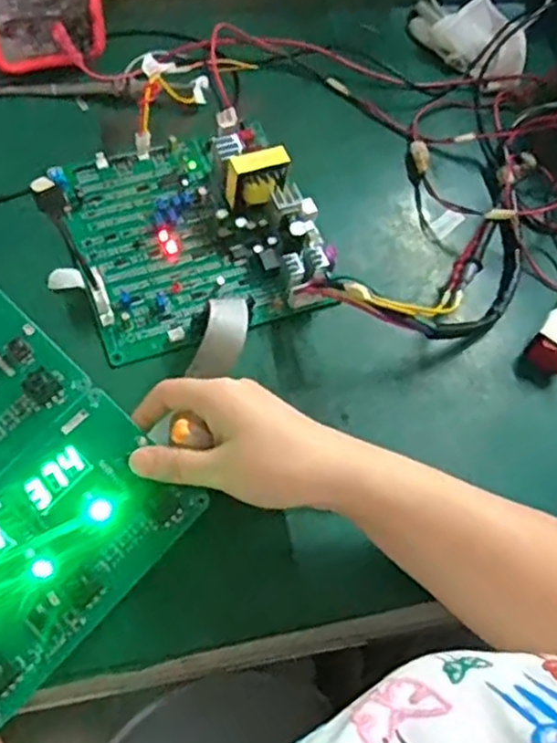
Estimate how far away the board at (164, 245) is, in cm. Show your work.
Edges: (46, 284), (316, 205)
Actual span ≈ 20.7 cm
Apparent span = √((316 - 46)² + (284 - 205)²) = 281 px
Focal length ≈ 710 px
Depth = focal length · actual span / apparent span = 710 · 20.7 / 281 = 52.3 cm
